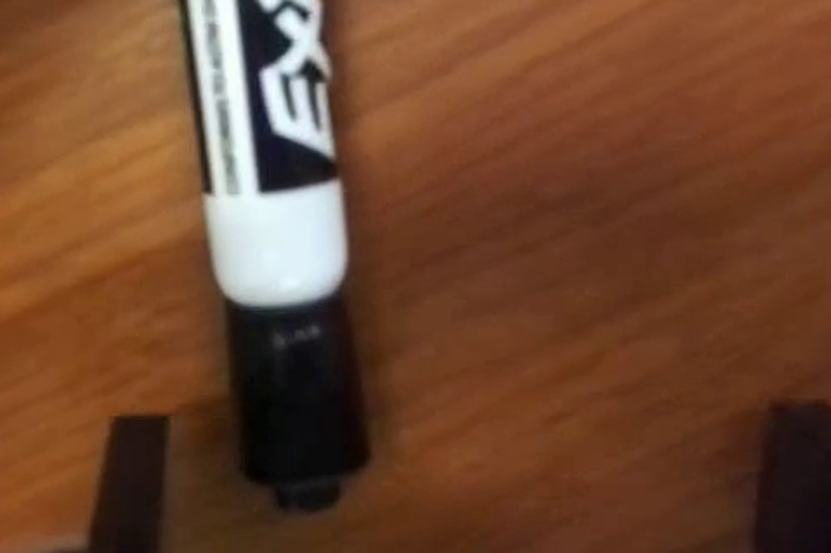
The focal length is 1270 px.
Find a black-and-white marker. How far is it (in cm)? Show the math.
Position in the image: (268, 78)
Opposite edges: (193, 106), (331, 92)
Apparent span = sqrt((331 - 193)^2 + (106 - 92)^2) = 139 px
Actual span ≈ 1.6 cm
Distance = focal length * actual span / apparent span = 1270 * 1.6 / 139 = 14.6 cm
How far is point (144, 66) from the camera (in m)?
0.168
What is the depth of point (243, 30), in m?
0.145
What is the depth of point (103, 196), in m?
0.173
